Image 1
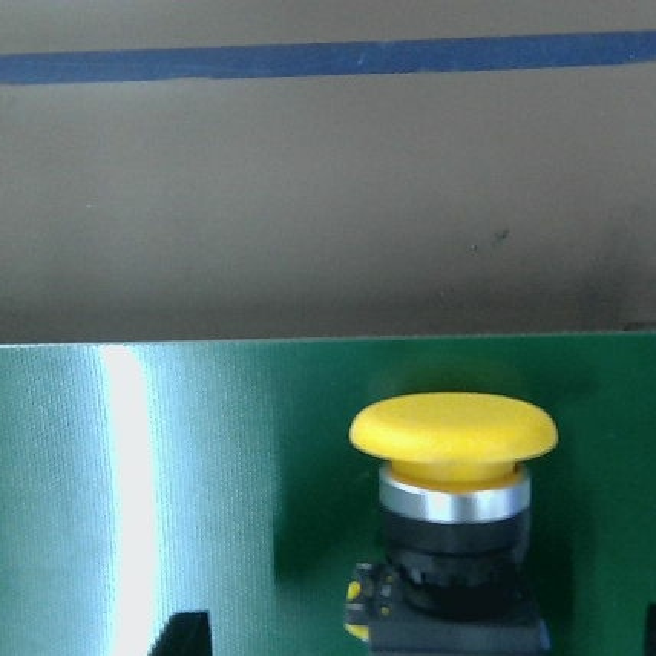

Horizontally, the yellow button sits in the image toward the right.
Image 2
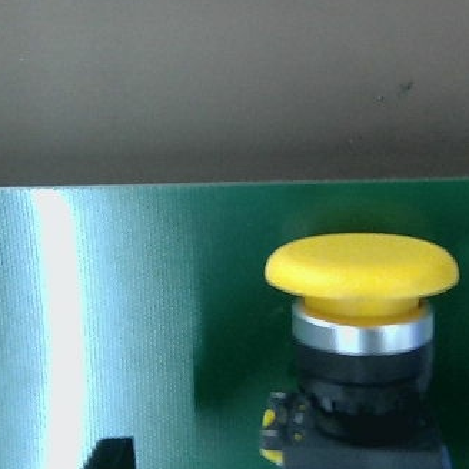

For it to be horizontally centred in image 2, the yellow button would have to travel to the left.
